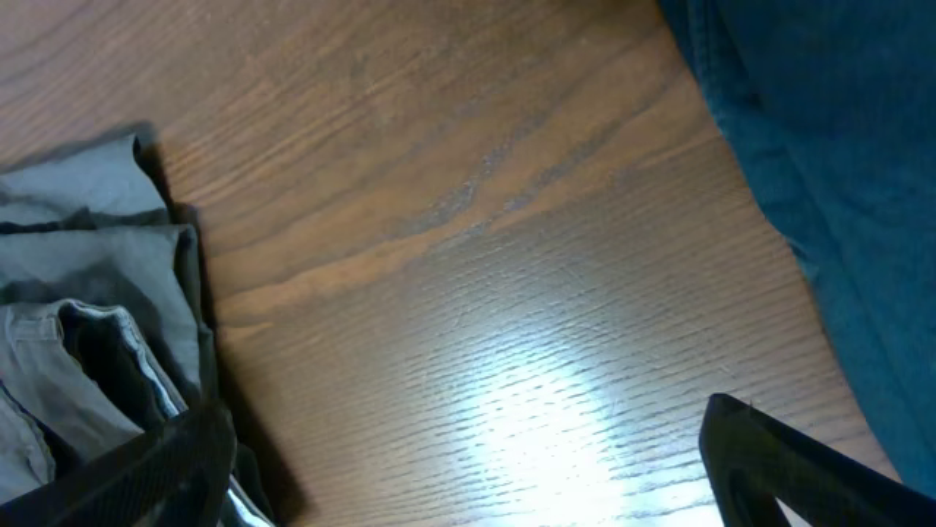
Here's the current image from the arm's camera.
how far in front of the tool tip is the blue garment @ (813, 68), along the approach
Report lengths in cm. around 11 centimetres
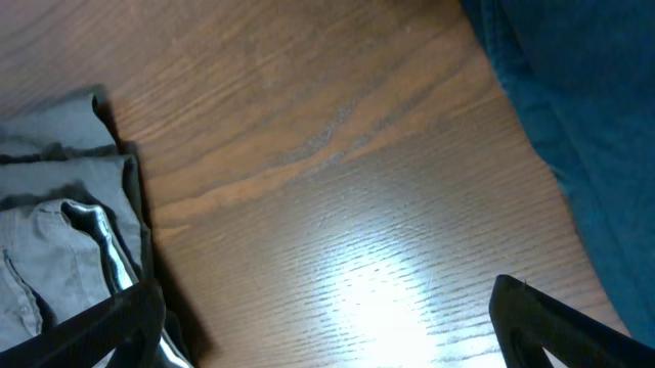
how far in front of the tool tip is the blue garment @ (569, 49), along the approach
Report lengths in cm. around 11 centimetres
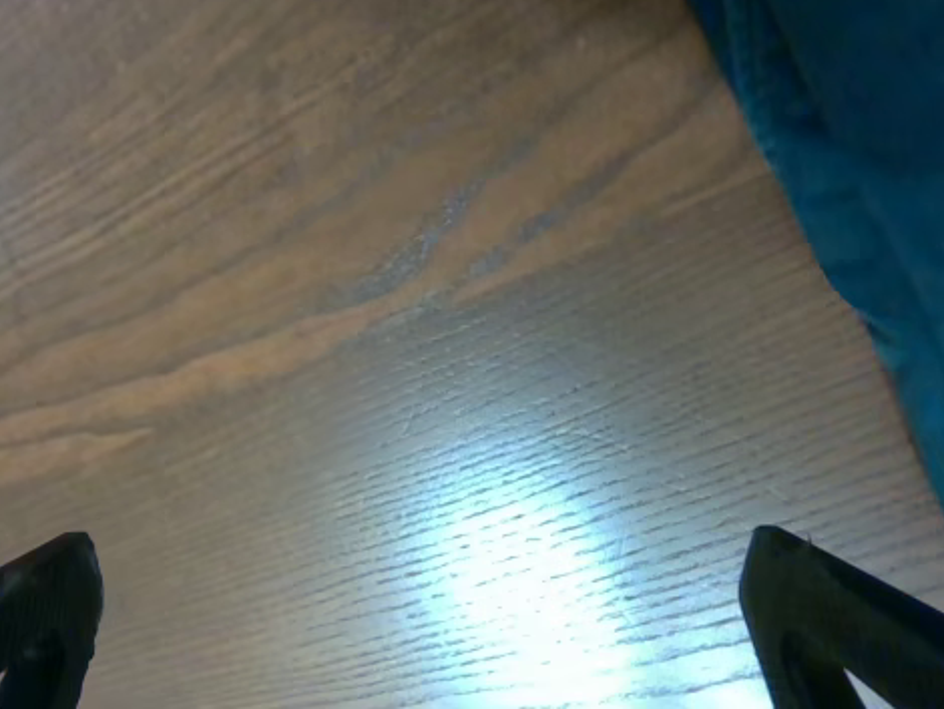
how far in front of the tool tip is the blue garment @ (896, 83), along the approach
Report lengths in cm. around 11 centimetres
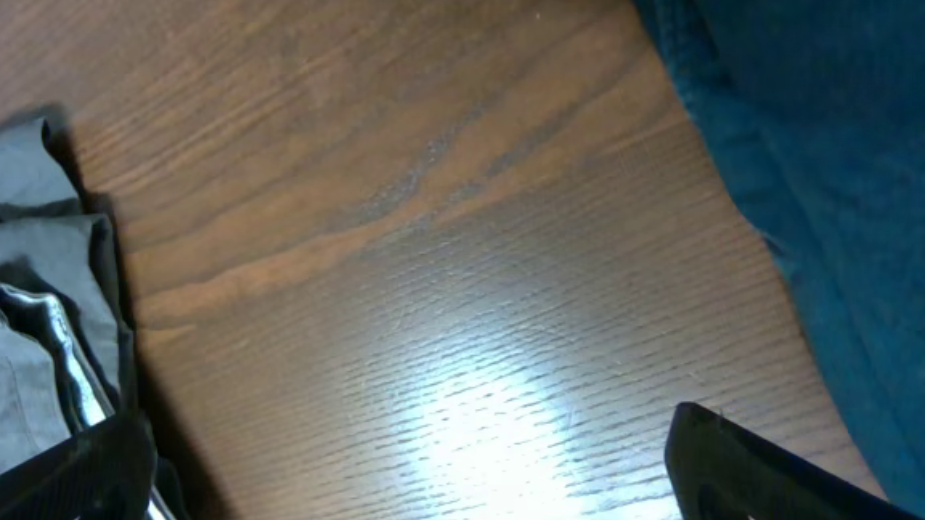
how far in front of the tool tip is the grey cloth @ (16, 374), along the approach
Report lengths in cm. around 16 centimetres
